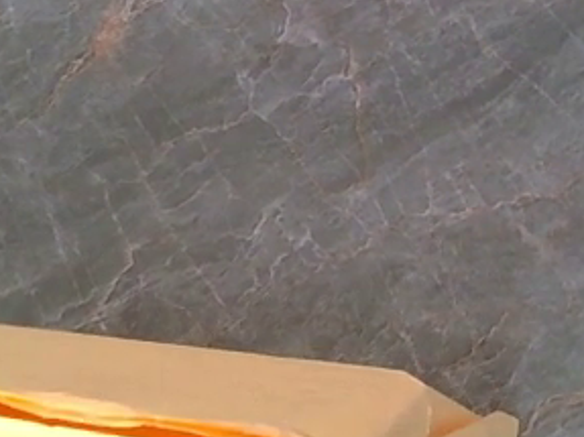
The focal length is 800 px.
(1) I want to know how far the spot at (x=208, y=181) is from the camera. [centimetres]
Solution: 24.6 centimetres.
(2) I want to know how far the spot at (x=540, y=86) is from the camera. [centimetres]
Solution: 21.3 centimetres.
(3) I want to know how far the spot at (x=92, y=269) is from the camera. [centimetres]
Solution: 25.6 centimetres.
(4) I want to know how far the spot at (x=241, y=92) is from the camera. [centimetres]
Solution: 24.6 centimetres.
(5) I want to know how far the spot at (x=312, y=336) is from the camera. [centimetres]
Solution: 22.8 centimetres.
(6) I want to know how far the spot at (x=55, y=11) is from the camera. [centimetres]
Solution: 27.4 centimetres.
